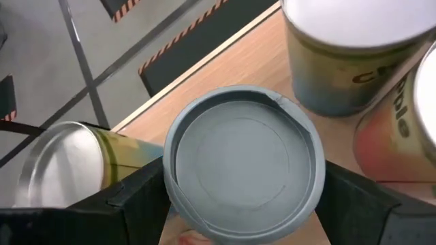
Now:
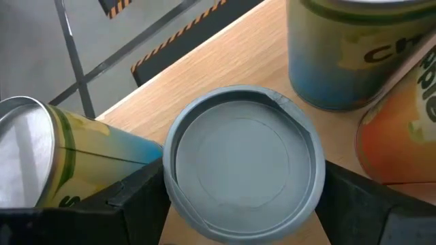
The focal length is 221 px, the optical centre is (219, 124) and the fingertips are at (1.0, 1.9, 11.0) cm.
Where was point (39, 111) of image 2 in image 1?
[84, 134]
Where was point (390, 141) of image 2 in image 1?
[378, 147]
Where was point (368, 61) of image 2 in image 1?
[356, 82]
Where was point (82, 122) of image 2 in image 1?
[118, 140]
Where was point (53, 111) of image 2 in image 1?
[97, 134]
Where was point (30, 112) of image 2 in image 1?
[75, 134]
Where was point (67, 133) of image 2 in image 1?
[110, 151]
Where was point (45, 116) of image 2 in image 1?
[91, 138]
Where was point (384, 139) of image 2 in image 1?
[374, 145]
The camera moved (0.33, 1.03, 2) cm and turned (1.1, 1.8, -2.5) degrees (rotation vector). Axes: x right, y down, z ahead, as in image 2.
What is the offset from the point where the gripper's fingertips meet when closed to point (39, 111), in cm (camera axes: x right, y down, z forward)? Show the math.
Same point in image 1: (84, 134)
Lens distortion: small
Corrected for the turn = (84, 134) rotated by (-1.1, -1.8, 2.5) degrees = (74, 132)
Disparity in x = 74 - 39 = 35 px
Pixels from centre = 74 - 219 = -145 px
Depth = (focal length · move right - pixels from centre · move ahead) / disparity = (221 · 0.33 - (-145) · 2) / 35 = (72.93 - (-290)) / 35 = 362.93 / 35 = 10.4 cm
Right of the camera = (x - centre x) · depth / focal length = (39 - 219) · 10.4 / 221 = -8.5 cm
Down from the camera = (y - centre y) · depth / focal length = (111 - 124) · 10.4 / 221 = -0.6 cm
From the fingertips = (right, down, depth) - fingertips = (-8.5, -0.6, 10.4) - (1.0, 1.9, 11.0) = (-9.5, -2.5, -0.6) cm
Would closing now pinch that exact spot? no
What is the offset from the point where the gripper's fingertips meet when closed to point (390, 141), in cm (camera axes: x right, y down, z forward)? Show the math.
Same point in image 1: (378, 147)
Lens distortion: small
Corrected for the turn = (378, 147) rotated by (-1.1, -1.8, 2.5) degrees = (367, 157)
Disparity in x = 367 - 390 = -23 px
Pixels from centre = 367 - 219 = 148 px
Depth = (focal length · move right - pixels from centre · move ahead) / disparity = (221 · 0.33 - 148 · 2) / (-23) = (72.93 - 296) / (-23) = -223.07 / (-23) = 9.7 cm
Right of the camera = (x - centre x) · depth / focal length = (390 - 219) · 9.7 / 221 = 7.5 cm
Down from the camera = (y - centre y) · depth / focal length = (141 - 124) · 9.7 / 221 = 0.7 cm
From the fingertips = (right, down, depth) - fingertips = (7.5, 0.7, 9.7) - (1.0, 1.9, 11.0) = (6.5, -1.2, -1.3) cm
Would closing now pinch that exact spot? no
